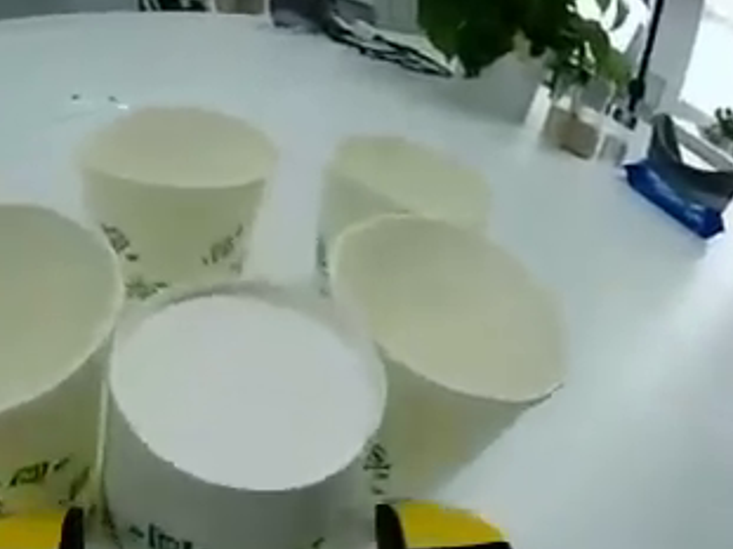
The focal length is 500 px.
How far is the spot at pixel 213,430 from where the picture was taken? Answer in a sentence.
Its depth is about 81 millimetres.

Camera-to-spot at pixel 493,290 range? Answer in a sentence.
It's 160 millimetres away.

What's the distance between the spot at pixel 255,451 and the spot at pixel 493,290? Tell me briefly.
Looks like 103 millimetres.

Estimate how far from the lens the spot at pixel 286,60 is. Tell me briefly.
Maybe 694 millimetres.

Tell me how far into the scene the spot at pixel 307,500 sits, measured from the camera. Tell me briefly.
Roughly 81 millimetres from the viewpoint.

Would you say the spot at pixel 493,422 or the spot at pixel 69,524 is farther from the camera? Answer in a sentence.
It would be the spot at pixel 493,422.

